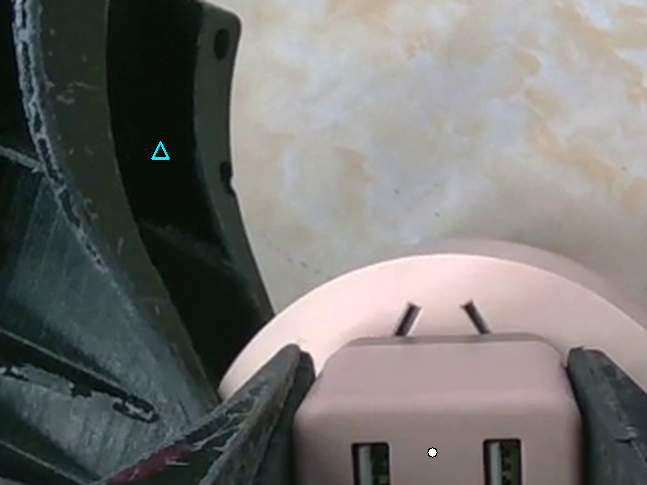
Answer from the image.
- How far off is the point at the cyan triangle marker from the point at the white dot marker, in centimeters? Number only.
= 12
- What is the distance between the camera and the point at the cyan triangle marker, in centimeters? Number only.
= 21
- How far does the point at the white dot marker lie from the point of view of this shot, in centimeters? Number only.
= 12
